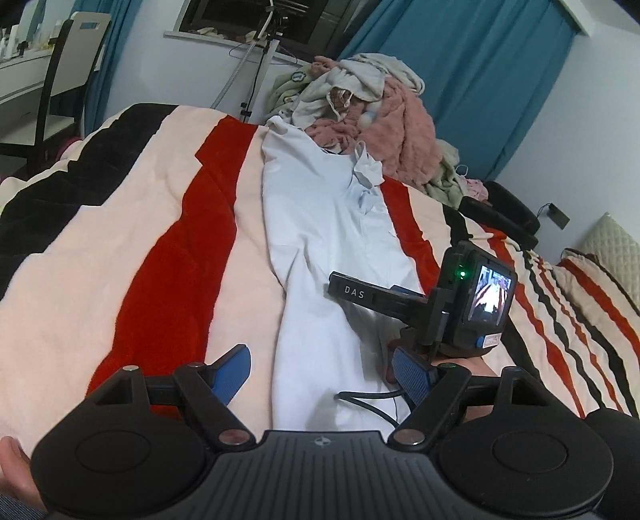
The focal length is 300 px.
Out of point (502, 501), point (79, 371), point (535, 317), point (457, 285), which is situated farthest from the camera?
point (535, 317)

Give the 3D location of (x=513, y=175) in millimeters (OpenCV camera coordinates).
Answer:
(1415, -789, 1810)

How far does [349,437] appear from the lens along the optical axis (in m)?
0.060

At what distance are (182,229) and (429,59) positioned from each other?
6.019ft

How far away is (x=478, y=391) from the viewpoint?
81 millimetres

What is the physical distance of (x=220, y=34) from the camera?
1205mm

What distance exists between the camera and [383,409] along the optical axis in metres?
0.248

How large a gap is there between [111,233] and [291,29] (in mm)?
1795

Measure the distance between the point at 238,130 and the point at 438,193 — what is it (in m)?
1.147

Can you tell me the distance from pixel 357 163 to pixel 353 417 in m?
0.532

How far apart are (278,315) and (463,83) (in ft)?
6.447

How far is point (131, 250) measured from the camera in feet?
0.828

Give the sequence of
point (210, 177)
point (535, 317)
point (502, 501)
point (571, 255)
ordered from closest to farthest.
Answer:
1. point (502, 501)
2. point (210, 177)
3. point (535, 317)
4. point (571, 255)

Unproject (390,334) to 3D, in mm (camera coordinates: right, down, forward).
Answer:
(73, 57, 316)

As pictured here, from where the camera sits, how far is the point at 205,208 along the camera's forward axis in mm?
348

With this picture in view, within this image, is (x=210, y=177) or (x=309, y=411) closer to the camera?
(x=309, y=411)

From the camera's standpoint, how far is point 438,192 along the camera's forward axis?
1413 mm

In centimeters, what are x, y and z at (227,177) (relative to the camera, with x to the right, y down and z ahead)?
(-15.3, -16.6, 44.0)

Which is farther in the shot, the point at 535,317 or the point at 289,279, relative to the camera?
the point at 535,317

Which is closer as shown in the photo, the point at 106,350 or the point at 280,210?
the point at 106,350

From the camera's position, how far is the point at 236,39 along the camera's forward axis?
124.3 cm

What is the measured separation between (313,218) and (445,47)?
1752 mm

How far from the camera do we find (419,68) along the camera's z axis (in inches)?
54.94
